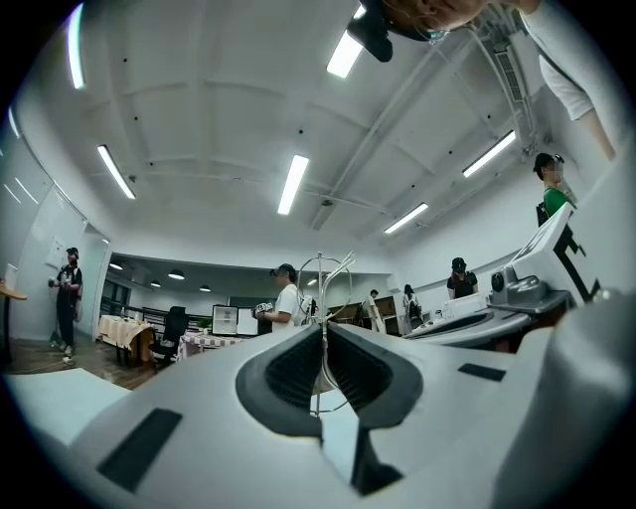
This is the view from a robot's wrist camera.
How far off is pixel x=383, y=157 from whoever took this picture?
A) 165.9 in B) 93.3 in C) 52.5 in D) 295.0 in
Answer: B
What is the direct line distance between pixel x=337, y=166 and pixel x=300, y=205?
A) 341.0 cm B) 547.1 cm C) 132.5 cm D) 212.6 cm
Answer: C
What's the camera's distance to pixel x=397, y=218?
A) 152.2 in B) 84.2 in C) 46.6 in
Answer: A
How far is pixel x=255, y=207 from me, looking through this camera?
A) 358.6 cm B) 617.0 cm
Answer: A
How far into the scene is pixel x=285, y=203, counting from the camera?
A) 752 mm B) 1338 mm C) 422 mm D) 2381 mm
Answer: D
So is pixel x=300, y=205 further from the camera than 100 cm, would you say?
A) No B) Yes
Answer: B
